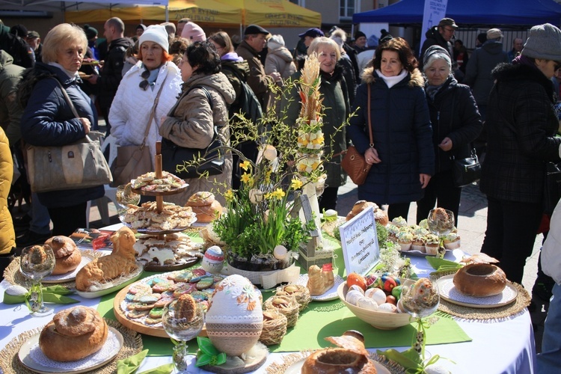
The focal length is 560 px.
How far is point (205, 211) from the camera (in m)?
3.025
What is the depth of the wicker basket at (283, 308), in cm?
195.2
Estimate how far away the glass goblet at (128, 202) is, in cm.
308.4
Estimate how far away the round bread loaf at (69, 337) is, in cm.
170.2
